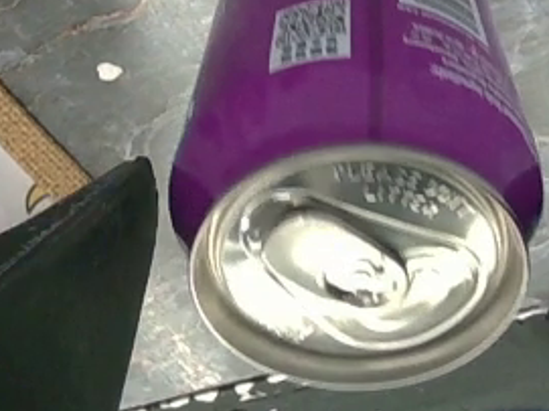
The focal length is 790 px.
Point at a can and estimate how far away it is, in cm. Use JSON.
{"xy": [355, 187], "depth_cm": 11.7}
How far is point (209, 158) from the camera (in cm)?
12.2
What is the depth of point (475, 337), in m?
0.137
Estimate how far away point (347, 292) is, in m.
0.129
